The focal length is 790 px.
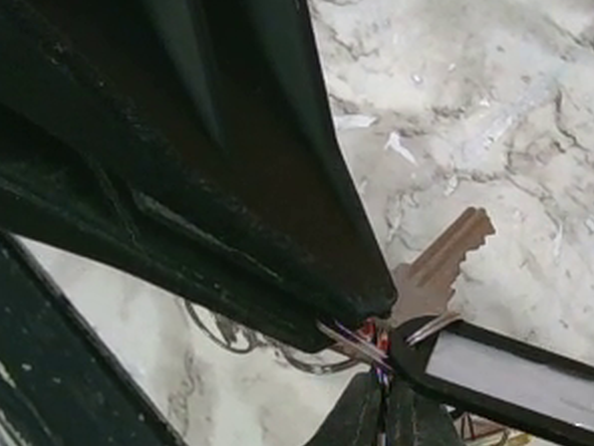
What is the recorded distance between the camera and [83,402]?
0.415 metres

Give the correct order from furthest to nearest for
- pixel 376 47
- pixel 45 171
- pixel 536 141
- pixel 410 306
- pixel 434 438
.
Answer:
pixel 376 47, pixel 536 141, pixel 410 306, pixel 45 171, pixel 434 438

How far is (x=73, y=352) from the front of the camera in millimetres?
421

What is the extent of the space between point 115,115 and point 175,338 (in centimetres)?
30.1

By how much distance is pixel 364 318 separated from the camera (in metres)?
0.136

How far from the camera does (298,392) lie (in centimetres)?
37.6

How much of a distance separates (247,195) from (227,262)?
0.014 m

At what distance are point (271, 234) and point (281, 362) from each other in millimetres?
264

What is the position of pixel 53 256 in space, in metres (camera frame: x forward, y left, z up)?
(0.432, 0.124, -0.018)

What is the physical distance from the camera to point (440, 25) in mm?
375

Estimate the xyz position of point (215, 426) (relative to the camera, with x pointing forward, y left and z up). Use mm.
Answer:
(388, 39, -99)

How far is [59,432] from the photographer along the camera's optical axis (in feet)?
1.369

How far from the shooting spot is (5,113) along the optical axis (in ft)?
0.404

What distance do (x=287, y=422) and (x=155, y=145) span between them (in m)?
0.282

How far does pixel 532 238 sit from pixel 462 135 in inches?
2.29

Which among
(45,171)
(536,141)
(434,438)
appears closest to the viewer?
(434,438)

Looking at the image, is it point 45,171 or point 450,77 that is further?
point 450,77

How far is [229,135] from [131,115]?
0.020 m

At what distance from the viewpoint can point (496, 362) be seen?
0.135 meters

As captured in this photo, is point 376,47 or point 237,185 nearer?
point 237,185

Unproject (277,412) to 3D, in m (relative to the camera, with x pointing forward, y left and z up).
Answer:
(0.378, 0.009, -0.091)

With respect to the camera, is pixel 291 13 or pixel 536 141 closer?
pixel 291 13

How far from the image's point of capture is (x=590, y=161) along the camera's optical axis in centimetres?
34.2
